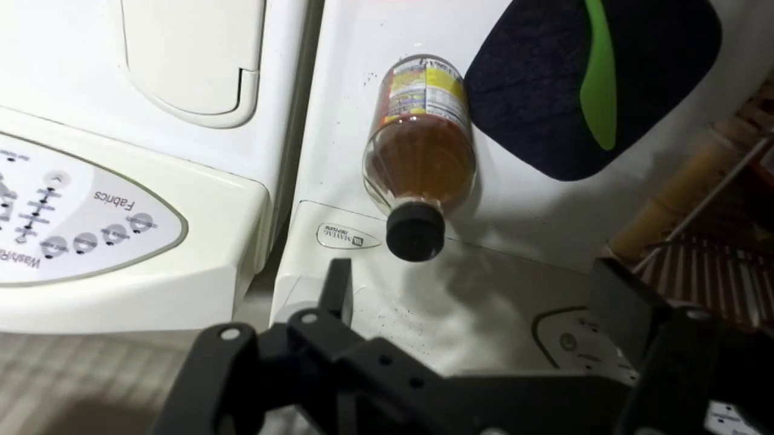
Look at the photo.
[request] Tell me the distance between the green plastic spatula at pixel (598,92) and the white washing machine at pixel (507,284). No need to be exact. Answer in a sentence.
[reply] Between the green plastic spatula at pixel (598,92) and the white washing machine at pixel (507,284), the distance is 211 mm.
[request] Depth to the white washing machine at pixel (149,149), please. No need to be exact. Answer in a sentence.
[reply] The z-distance from the camera to the white washing machine at pixel (149,149) is 439 mm.
